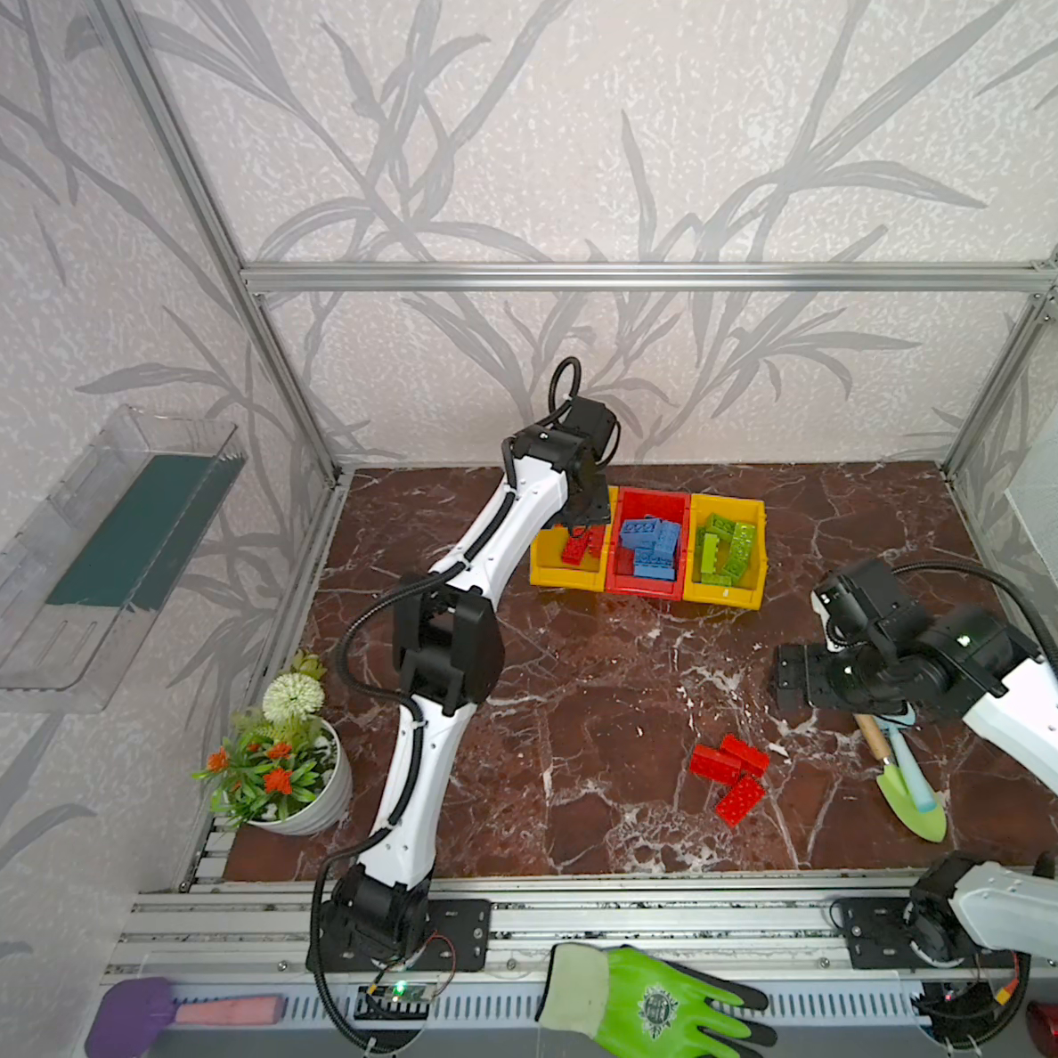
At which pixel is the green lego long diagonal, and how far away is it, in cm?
(709, 553), 104.8 cm
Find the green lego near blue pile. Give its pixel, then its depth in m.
(742, 541), 1.090 m
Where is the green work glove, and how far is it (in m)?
(623, 1000), 0.702 m
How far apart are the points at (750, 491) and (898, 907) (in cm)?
67.4
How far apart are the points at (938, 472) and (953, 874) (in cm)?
78.2
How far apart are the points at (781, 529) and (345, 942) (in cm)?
85.4
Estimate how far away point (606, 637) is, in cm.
100.4
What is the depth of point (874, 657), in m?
0.591
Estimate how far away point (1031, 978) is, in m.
0.712
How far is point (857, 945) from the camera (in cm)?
74.0
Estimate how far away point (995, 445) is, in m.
1.158
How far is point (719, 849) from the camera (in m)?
0.814
